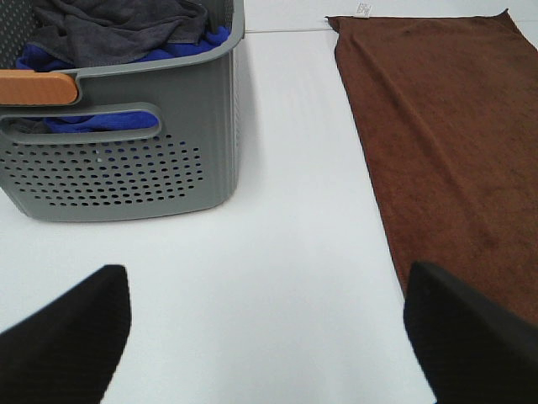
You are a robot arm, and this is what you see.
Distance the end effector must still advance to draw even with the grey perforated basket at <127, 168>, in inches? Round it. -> Approx. 10 in.
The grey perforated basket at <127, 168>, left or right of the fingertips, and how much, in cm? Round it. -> 12 cm left.
